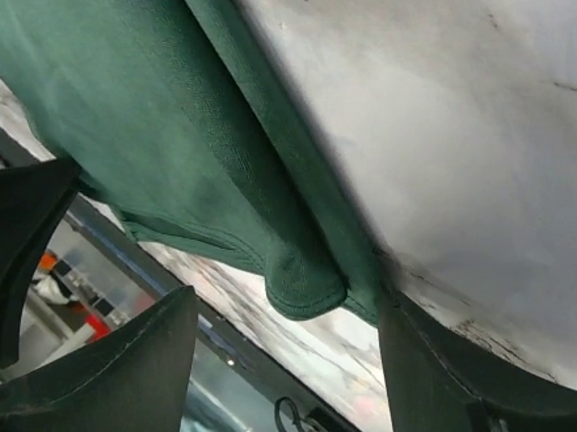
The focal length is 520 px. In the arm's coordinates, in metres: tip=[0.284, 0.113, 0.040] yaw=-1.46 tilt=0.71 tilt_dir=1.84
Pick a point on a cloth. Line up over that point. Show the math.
Cloth: at (102, 17)
Spot straight below the gripper: (324, 256)
Gap right in the image ≈ -0.089 m
Gap up in the image ≈ 0.043 m
Image right, in the arm's axes = (cos(yaw), sin(yaw)) = (cos(-1.46), sin(-1.46)) = (0.111, -0.994)
Image up, in the arm's axes = (-sin(yaw), cos(yaw)) = (0.994, 0.111)
Move = gap right × image right + gap up × image up = -0.089 × (0.111, -0.994) + 0.043 × (0.994, 0.111) = (0.033, 0.093) m
New position = tip + move = (0.284, 0.113) + (0.033, 0.093) = (0.317, 0.206) m
Distance to move = √(0.033² + 0.093²) = 0.099 m
Lined up before moving (within 0.02 m)? 0.099 ≥ 0.02, so no
